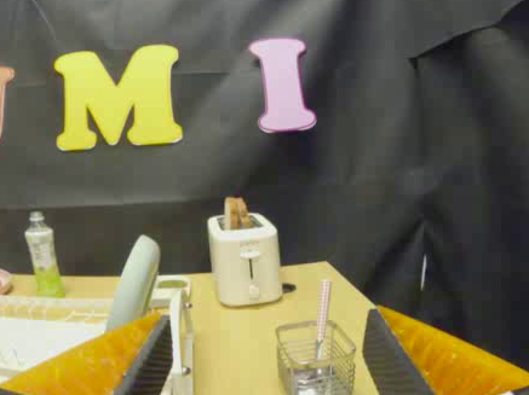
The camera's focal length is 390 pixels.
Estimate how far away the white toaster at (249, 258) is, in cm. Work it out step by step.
Real span: about 12.7 cm
Edge pixels: (211, 262), (278, 256)
Apparent span = sqrt((278 - 211)^2 + (262 - 256)^2) = 67 px
Depth = focal length * real span / apparent span = 390 * 12.7 / 67 = 73.9 cm
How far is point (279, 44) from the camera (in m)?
1.08
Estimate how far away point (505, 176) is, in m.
0.73
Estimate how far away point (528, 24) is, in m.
0.60
